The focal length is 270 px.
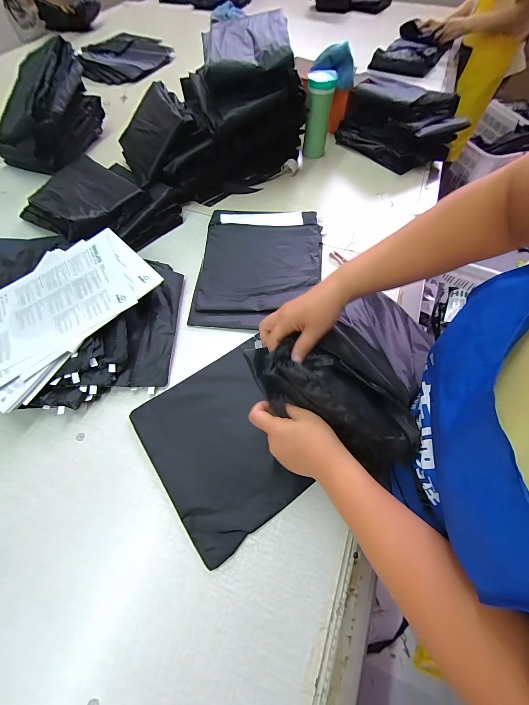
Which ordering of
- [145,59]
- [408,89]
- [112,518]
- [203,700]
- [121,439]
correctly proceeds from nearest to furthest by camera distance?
[203,700]
[112,518]
[121,439]
[145,59]
[408,89]

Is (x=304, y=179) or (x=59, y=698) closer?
(x=59, y=698)

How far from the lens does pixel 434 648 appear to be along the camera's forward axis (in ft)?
0.69

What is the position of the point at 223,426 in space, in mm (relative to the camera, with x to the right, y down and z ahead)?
(-69, 127, 462)

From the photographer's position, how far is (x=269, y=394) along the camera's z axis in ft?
1.22

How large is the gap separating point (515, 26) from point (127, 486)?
2601mm

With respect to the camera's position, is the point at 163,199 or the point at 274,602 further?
the point at 163,199

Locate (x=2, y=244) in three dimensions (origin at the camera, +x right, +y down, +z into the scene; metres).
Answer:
(-0.651, -0.270, 0.687)

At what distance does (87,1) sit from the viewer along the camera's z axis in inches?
50.62

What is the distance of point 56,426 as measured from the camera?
1.546 feet

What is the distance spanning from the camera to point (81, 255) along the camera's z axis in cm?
56.8

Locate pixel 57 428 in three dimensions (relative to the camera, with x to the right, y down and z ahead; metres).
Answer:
(-0.357, 0.132, 0.470)

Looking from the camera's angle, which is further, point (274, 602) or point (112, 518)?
point (112, 518)

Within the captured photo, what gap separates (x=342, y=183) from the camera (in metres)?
0.82

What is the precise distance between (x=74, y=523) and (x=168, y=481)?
0.497 ft

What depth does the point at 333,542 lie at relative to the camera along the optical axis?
1.241ft

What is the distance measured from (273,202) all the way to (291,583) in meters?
0.83

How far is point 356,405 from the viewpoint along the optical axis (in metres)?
0.32

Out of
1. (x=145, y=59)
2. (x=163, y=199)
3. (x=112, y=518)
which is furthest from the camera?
(x=145, y=59)

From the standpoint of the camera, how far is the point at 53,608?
1.194 ft

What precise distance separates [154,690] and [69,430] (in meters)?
0.37

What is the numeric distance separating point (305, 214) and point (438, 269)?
489 millimetres

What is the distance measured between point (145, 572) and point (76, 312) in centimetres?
45.4
